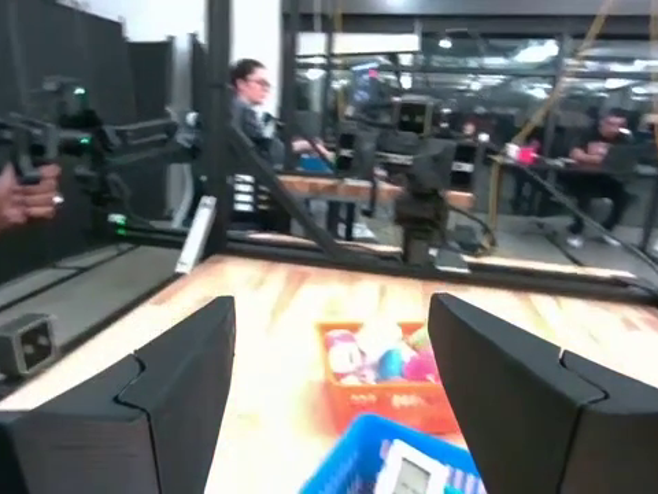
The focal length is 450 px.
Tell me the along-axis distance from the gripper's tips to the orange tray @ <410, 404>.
roughly 20.0 centimetres
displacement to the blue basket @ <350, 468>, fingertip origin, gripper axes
right by 2.3 centimetres, down by 19.2 centimetres, forward by 13.1 centimetres
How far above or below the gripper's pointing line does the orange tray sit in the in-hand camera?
down by 19.7 centimetres
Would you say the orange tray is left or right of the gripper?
right
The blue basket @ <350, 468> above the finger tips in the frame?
no
